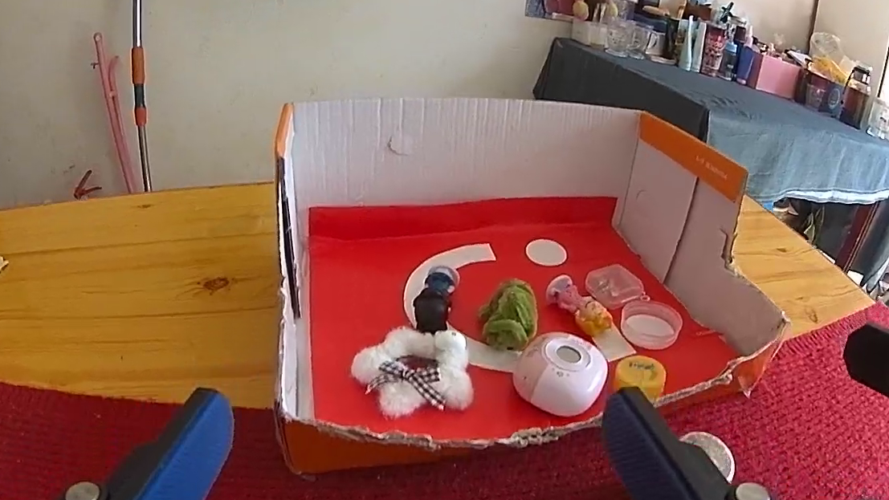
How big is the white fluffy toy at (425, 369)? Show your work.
Physical size ≈ 5.8 cm
Opposite edges: (355, 378), (468, 364)
Size in pixels = sqrt((468 - 355)^2 + (378 - 364)^2) = 114 px
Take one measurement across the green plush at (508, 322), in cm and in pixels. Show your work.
Physical size ≈ 4.0 cm
Opposite edges: (508, 280), (508, 350)
Size in pixels = 350 - 280 = 70 px
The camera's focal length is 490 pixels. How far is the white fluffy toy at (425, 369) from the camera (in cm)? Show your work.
Depth = focal length * physical size / size in pixels = 490 * 5.8 / 114 = 24.9 cm
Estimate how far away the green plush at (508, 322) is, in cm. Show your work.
Depth = focal length * physical size / size in pixels = 490 * 4.0 / 70 = 28.0 cm
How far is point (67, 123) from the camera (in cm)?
113.5
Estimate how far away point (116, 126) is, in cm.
113.4
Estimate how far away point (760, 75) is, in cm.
114.8
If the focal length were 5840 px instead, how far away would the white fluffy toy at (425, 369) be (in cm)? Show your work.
Depth = focal length * physical size / size in pixels = 5840 * 5.8 / 114 = 297.1 cm
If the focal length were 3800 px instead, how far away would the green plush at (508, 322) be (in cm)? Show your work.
Depth = focal length * physical size / size in pixels = 3800 * 4.0 / 70 = 217.1 cm
